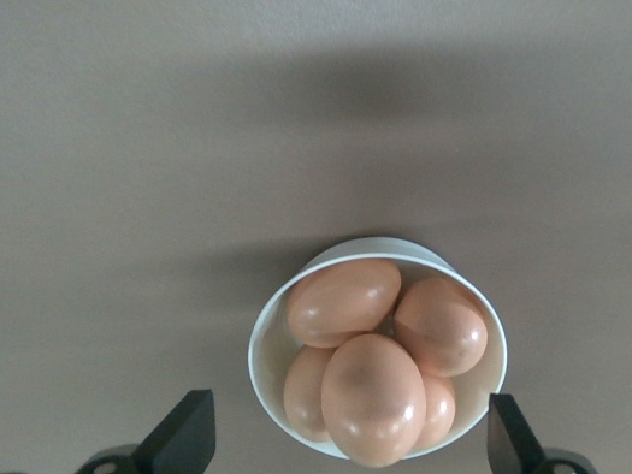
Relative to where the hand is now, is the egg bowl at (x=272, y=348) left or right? left
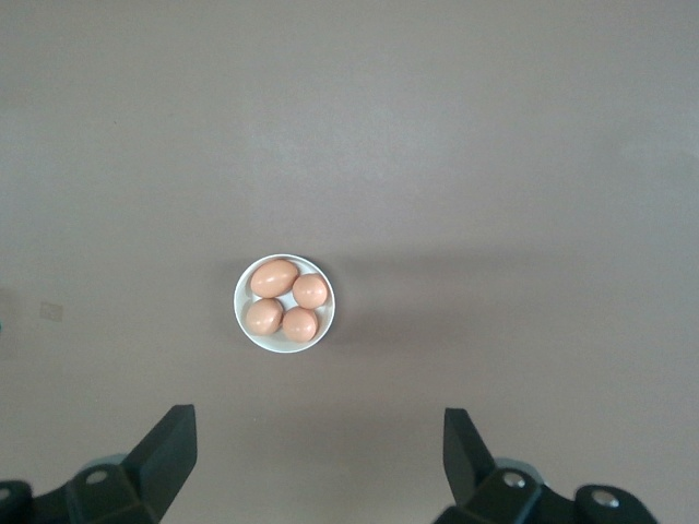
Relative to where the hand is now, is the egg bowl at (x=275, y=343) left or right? left
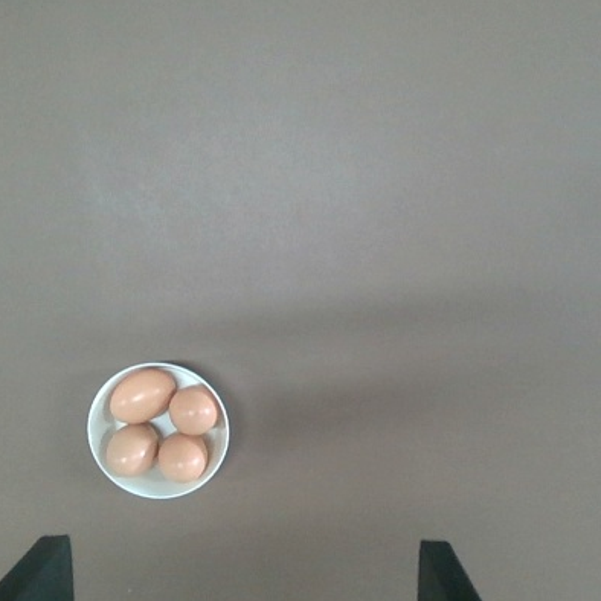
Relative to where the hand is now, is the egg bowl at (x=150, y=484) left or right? left
